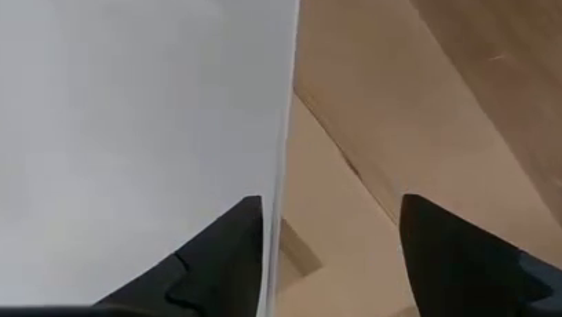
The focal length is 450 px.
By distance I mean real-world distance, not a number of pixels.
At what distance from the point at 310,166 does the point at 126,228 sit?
86 mm

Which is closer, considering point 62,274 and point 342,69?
point 342,69

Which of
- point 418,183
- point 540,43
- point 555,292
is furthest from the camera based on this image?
point 418,183

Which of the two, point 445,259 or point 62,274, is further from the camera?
point 62,274

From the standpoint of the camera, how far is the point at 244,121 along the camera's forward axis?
17.7 cm

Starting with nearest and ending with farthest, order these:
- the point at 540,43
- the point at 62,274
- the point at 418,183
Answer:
the point at 540,43
the point at 418,183
the point at 62,274

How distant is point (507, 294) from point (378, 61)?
0.12m

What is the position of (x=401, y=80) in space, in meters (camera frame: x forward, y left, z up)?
(0.167, -0.046, 0.029)

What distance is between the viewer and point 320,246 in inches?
7.75

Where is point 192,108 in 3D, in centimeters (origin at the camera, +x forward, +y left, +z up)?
(17.6, 3.5, 2.0)

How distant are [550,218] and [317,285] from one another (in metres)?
0.10

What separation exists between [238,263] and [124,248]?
0.14 m

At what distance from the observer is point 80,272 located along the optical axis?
21.0cm

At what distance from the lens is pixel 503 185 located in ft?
0.59

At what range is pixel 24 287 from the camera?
0.21 m

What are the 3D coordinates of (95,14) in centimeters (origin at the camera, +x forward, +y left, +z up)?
(16.5, 6.9, 5.4)

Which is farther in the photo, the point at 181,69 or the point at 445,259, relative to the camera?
the point at 181,69

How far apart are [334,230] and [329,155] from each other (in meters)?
0.04

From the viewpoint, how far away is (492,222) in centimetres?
18.6

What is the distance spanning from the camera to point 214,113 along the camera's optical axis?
177 mm

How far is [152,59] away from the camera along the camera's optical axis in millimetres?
170

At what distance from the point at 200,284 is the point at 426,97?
0.428 feet

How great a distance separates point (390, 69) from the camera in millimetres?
166
